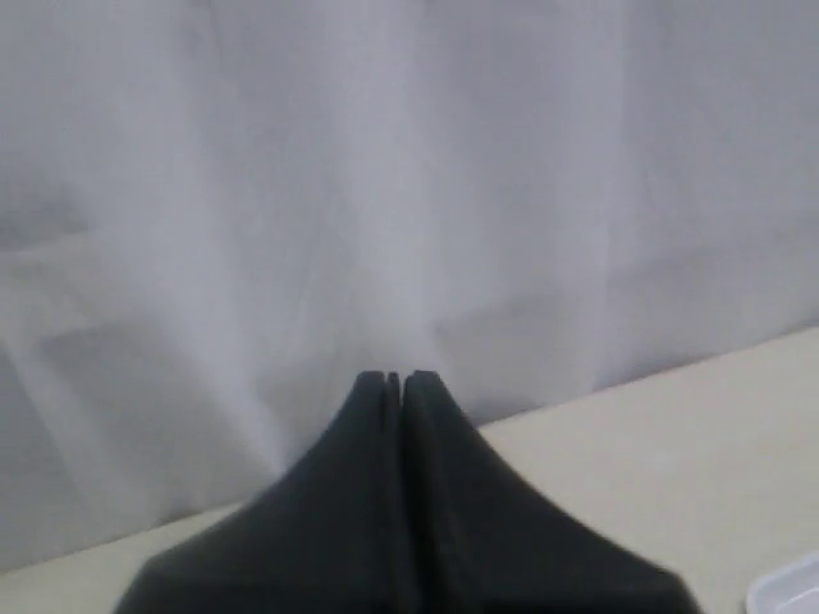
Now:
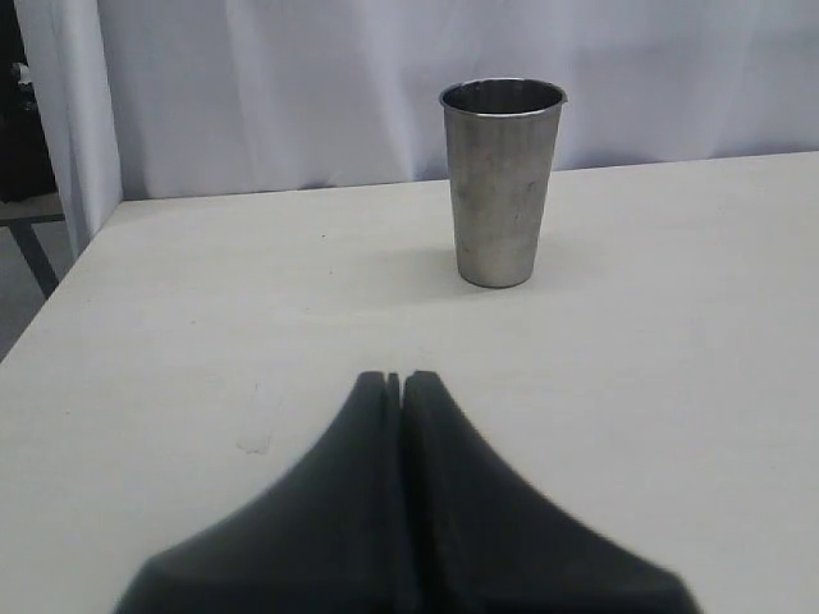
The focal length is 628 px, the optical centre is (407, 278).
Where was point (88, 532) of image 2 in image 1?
out of view
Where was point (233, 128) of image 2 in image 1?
[89, 487]
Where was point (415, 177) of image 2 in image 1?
hidden
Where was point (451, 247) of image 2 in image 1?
out of view
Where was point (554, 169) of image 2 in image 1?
hidden
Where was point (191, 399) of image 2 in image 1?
out of view
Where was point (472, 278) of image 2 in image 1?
out of view
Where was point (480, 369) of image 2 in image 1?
out of view
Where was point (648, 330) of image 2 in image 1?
out of view
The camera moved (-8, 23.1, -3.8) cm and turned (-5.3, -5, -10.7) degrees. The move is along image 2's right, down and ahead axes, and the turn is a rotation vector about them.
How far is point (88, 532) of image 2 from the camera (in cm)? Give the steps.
Match in image 1: out of view, so can't triangulate
Depth: about 32.4 cm
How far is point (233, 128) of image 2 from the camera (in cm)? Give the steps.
Match in image 1: (89, 487)
Lens distortion: small
Corrected for the turn = (89, 487) rotated by (5.3, 5, 10.7) degrees = (135, 364)
Shift in y = 364 - 128 = 236 px
Pixels from centre = 364 - 278 = 86 px
Depth = (focal length * move down - pixels from centre * move ahead) / shift = (628 * 23.1 - 86 * (-3.8)) / 236 = (14506.8 - (-326.8)) / 236 = 14833.6 / 236 = 62.9 cm
